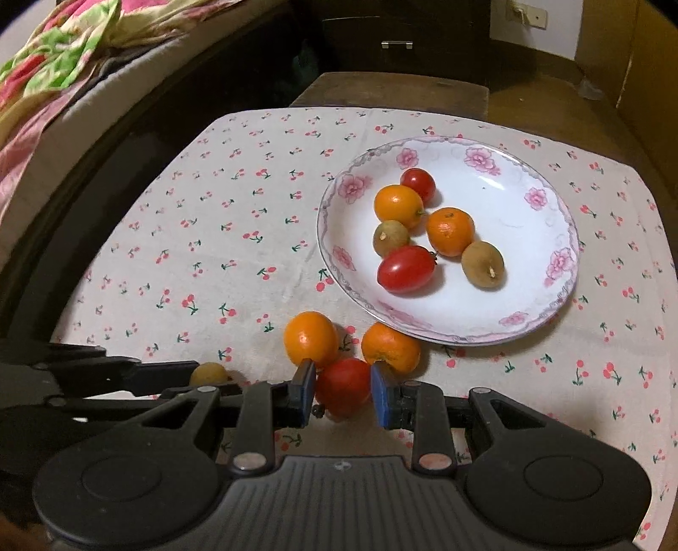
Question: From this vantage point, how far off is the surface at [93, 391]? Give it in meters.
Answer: 0.130 meters

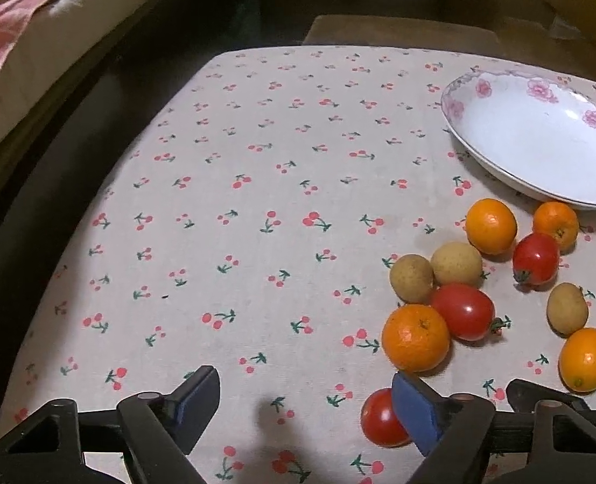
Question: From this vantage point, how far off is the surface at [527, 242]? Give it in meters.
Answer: 0.213 meters

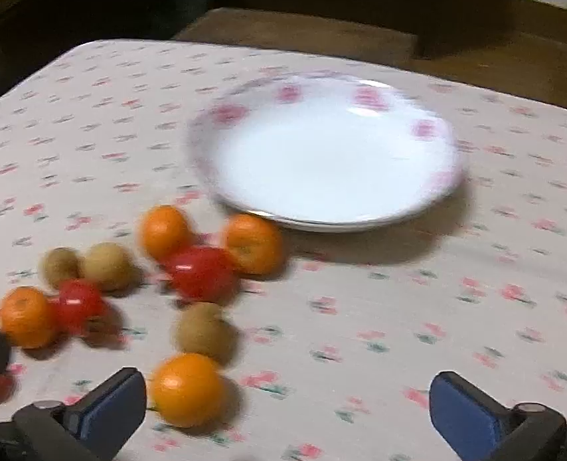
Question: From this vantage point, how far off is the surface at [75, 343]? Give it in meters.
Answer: 0.247 meters

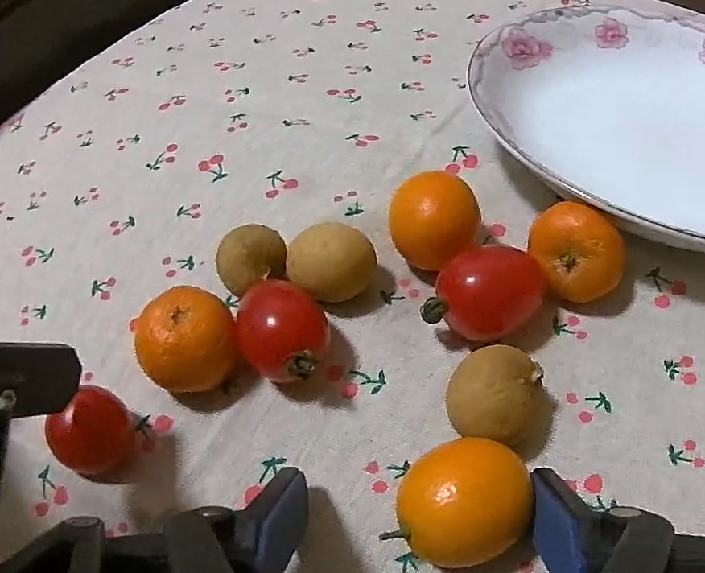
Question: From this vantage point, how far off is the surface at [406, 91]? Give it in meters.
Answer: 0.294 meters

